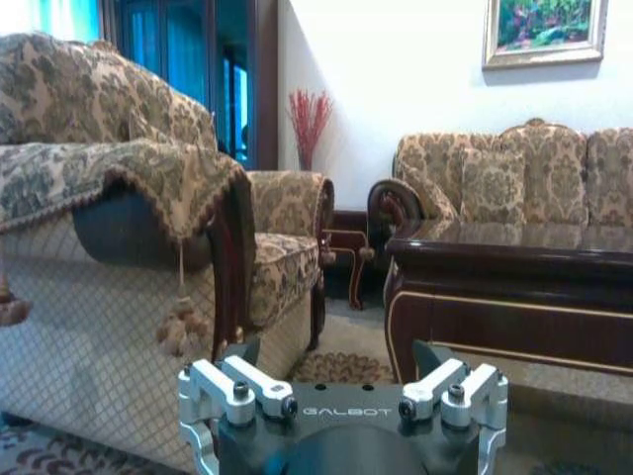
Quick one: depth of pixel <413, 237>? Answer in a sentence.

Measured from the camera, pixel <413, 237> is 33.6 in away.

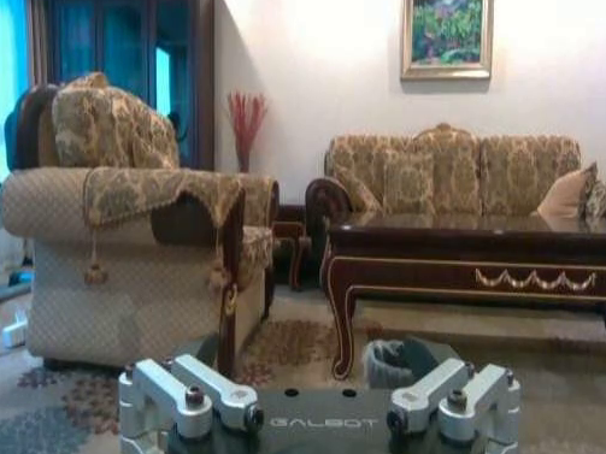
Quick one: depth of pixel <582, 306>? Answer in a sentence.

Measured from the camera, pixel <582, 306> is 104.8 in away.

